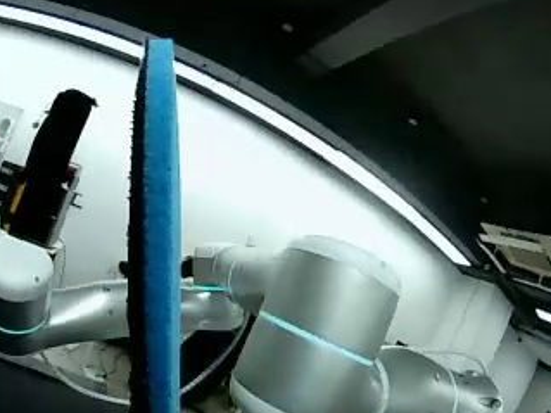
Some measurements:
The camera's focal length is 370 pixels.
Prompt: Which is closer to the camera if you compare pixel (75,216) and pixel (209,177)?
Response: Pixel (75,216).

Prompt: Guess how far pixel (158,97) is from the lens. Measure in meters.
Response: 0.07 m.

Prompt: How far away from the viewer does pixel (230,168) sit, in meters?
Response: 3.35 m.

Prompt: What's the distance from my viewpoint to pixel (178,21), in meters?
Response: 2.83 m.

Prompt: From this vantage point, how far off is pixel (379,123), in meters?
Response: 3.58 m.

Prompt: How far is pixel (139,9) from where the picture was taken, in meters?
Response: 2.70 m.

